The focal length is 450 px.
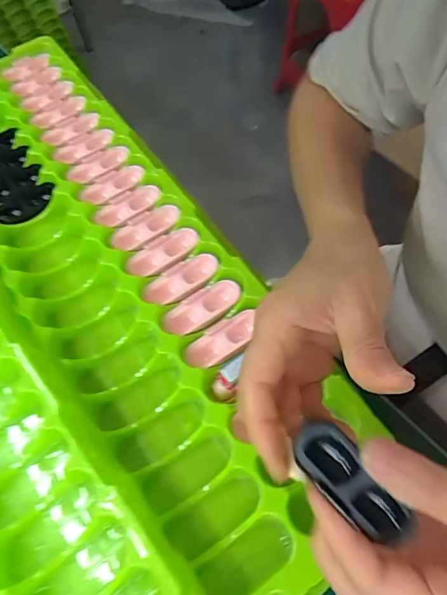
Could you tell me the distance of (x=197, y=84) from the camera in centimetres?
182.4

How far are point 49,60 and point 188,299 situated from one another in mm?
355

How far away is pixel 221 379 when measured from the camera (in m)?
0.31

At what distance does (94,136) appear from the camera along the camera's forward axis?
1.466ft

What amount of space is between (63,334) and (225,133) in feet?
4.35

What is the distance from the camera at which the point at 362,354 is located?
194mm

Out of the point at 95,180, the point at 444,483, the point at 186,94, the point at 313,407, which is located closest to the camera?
the point at 444,483

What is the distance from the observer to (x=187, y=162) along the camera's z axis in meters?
1.48

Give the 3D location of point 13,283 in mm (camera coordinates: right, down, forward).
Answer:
(-166, -11, 354)

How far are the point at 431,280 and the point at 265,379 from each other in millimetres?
174

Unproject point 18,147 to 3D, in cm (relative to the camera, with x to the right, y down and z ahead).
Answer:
(-20.3, -14.9, 44.5)

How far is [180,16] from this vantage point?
1817 millimetres

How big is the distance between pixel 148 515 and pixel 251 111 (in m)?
1.54

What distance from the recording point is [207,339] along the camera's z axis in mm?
331

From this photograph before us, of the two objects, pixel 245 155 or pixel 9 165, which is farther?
pixel 245 155

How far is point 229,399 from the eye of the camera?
0.32 metres

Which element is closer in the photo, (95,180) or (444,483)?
(444,483)

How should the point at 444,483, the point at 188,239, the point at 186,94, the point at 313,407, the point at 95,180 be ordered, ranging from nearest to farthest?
the point at 444,483
the point at 313,407
the point at 188,239
the point at 95,180
the point at 186,94

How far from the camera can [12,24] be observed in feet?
4.83

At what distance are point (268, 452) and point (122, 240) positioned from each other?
24.8 cm

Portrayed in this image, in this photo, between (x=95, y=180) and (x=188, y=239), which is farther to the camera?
(x=95, y=180)

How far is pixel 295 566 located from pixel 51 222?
13.25 inches

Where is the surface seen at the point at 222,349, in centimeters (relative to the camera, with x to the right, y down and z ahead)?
(-0.1, 3.8, 32.5)
